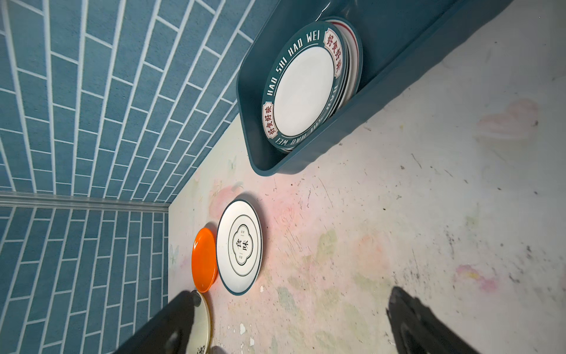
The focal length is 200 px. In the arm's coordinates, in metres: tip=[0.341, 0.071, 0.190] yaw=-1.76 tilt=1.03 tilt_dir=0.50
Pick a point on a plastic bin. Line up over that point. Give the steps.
Plastic bin: pixel (409, 32)
Going straight down, the gripper lands at: (406, 266)
Error right in the image ≈ 0.043 m
Error up in the image ≈ 0.252 m
Image right, in the arm's axes = (cos(yaw), sin(yaw)) = (cos(-1.76), sin(-1.76)) = (-0.188, -0.982)
Image up, in the arm's axes = (-sin(yaw), cos(yaw)) = (0.982, -0.188)
Move = error right × image right + error up × image up = 0.043 × (-0.188, -0.982) + 0.252 × (0.982, -0.188) = (0.239, -0.090) m
Target = tip + move = (0.341, 0.071) + (0.239, -0.090) = (0.580, -0.019) m
Distance to move = √(0.239² + (-0.090)²) = 0.255 m
Lined up to begin with (within 0.02 m)? 0.255 ≥ 0.02, so no
